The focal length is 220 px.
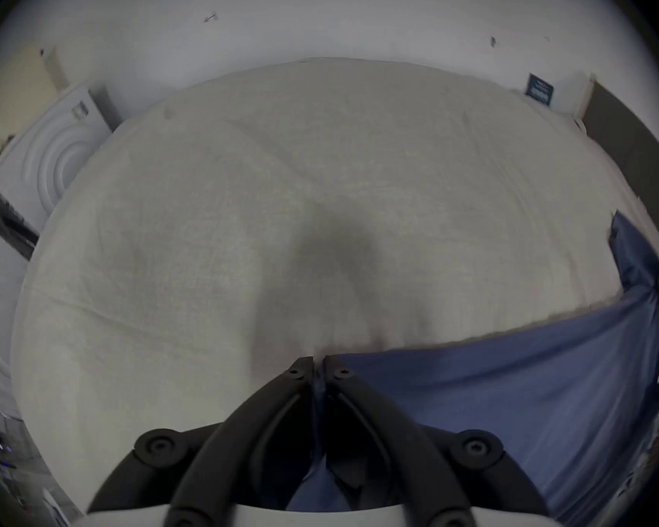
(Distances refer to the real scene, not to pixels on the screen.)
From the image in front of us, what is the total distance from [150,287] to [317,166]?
0.175m

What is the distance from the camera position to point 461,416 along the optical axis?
0.309 ft

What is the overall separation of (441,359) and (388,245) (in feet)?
0.256

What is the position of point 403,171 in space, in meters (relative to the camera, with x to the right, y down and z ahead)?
(0.065, -0.079, 0.172)

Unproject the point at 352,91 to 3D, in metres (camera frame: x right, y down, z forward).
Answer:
(0.041, -0.275, 0.278)

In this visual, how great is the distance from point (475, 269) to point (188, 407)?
20.6 centimetres

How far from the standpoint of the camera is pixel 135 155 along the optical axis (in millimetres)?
252

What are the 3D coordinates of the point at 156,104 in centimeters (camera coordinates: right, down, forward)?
(-59.1, -56.2, 45.8)

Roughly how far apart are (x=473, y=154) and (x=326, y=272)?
211mm

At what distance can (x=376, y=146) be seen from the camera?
0.191 metres

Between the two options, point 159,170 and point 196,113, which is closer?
point 159,170

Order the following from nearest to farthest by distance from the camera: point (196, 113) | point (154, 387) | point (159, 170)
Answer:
point (154, 387) → point (159, 170) → point (196, 113)

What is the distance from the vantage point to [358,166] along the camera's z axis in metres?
0.176

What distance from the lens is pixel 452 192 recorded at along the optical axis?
0.523 feet

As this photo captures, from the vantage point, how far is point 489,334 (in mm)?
108

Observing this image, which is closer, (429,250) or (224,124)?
(429,250)

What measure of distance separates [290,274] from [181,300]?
82 mm

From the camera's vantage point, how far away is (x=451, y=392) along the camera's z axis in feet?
0.336

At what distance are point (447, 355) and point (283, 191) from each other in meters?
0.165

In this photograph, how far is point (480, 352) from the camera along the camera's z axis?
0.109m

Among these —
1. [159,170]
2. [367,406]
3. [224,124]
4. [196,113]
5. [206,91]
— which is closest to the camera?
[367,406]

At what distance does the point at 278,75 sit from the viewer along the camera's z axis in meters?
0.370
